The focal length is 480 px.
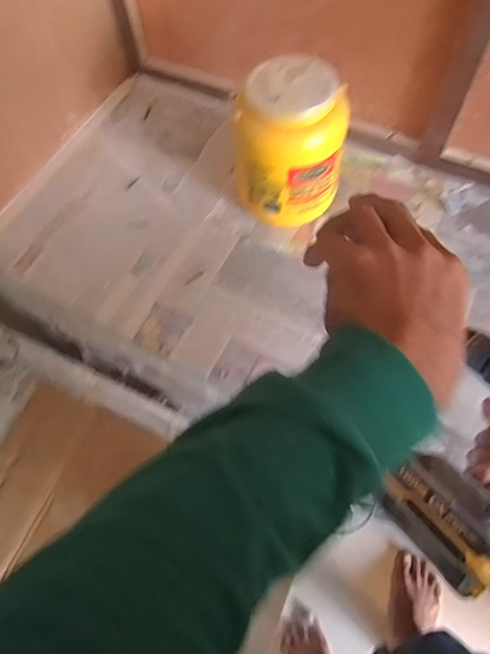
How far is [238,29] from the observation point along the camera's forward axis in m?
0.780

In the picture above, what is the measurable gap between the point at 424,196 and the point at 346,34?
278 millimetres

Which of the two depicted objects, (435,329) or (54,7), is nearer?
(435,329)

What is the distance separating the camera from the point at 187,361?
0.693m

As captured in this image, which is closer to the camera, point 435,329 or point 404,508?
point 435,329

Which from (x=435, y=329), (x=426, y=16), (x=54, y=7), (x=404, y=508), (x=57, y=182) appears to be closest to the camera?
(x=435, y=329)

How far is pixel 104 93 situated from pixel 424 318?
2.808 ft

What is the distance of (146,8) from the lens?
0.815 m

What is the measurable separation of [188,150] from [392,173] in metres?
0.363

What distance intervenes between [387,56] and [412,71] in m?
0.044

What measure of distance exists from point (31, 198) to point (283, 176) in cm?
45.1

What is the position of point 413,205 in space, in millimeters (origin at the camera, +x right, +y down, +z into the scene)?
(274, -201, 789)

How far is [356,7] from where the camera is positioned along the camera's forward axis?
672mm

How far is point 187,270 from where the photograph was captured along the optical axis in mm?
741

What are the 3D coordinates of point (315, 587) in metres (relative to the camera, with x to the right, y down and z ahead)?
(0.167, 0.623, 1.219)

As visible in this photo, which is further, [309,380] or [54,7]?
[54,7]

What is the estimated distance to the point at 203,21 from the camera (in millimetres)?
795

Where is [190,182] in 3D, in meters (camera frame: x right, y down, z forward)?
(-0.095, -0.254, 0.820)

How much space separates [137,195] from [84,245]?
12.7 cm

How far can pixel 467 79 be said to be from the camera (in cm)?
66.6

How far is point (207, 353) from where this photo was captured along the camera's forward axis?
2.269 ft

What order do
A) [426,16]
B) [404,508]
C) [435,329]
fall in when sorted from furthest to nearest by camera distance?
[426,16], [404,508], [435,329]

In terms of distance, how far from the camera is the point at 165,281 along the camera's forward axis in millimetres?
737
